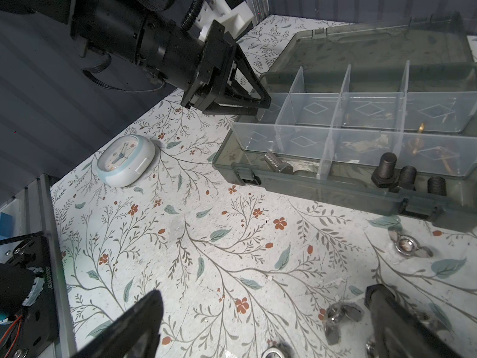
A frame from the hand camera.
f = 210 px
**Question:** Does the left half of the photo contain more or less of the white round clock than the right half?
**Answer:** more

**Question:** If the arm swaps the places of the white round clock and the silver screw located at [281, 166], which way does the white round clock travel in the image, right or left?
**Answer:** right

